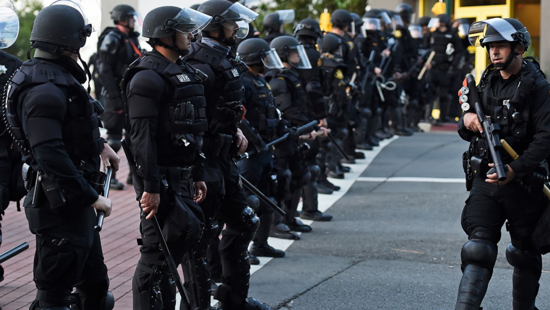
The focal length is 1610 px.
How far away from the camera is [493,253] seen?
9714mm

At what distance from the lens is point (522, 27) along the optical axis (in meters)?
10.2

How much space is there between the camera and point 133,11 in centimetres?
2121

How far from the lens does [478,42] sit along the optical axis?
10.4 metres

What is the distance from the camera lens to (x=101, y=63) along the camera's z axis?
20.7 metres

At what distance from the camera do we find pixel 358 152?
2676cm

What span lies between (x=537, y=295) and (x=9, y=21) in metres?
4.30

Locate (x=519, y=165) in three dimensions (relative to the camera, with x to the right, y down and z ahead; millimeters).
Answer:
(1481, 63, 9713)

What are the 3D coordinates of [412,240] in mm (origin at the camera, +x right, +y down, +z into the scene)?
(1355, 843, 15886)

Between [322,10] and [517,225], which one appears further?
[322,10]

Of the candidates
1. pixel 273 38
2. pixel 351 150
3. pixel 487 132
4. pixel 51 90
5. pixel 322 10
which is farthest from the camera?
pixel 322 10

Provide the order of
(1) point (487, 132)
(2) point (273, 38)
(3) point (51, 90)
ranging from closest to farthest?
(3) point (51, 90), (1) point (487, 132), (2) point (273, 38)

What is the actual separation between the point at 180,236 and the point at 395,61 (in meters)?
20.5

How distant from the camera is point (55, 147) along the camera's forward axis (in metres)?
8.11

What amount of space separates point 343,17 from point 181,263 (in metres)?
12.7

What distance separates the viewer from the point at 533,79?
9963mm

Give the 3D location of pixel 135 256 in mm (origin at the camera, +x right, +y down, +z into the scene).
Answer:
(-1247, 904, 14326)

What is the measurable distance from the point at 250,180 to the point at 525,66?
370 centimetres

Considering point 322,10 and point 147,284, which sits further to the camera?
point 322,10

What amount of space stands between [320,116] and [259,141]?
4.94 metres

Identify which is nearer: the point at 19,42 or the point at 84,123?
the point at 84,123

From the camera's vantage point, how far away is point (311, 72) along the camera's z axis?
18076 mm

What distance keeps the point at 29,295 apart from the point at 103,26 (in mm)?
46802
